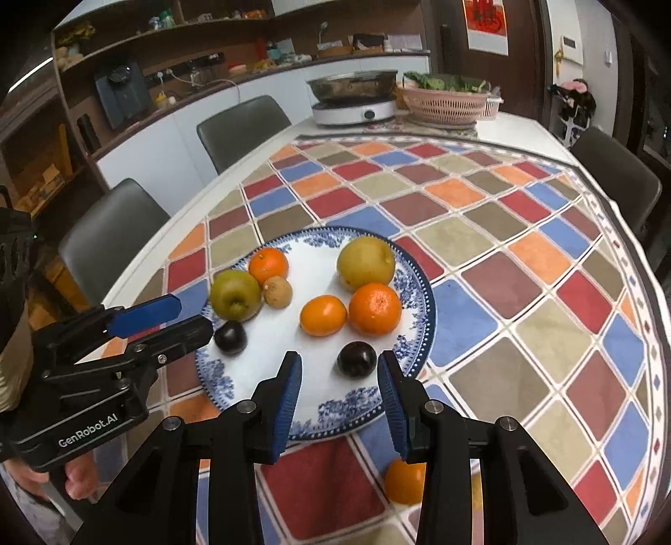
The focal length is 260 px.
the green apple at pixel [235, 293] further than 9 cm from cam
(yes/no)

yes

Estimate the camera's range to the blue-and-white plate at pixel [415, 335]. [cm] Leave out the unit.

18.3

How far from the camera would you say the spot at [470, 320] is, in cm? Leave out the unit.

19.5

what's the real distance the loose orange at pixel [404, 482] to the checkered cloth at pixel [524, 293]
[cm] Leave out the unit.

19.3

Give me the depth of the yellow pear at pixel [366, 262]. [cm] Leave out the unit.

19.7

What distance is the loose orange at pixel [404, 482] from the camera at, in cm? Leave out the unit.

11.1

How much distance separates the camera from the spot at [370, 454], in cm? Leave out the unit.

14.5

